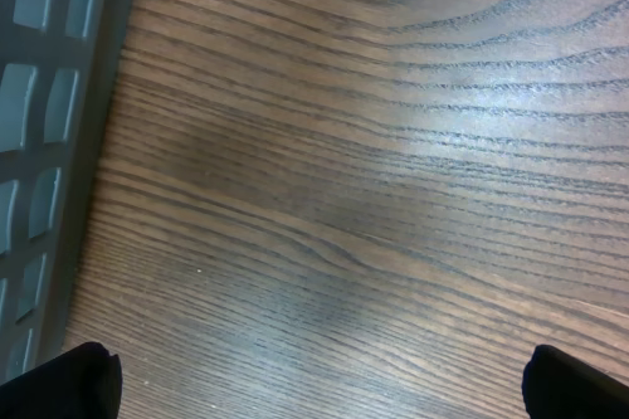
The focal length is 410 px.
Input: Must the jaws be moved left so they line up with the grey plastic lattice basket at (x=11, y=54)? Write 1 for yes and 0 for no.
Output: 1
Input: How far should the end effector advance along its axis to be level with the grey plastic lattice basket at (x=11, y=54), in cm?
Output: 4.5
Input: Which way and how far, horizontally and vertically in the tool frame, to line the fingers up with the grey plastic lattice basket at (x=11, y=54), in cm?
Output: left 7.8; up 6.5
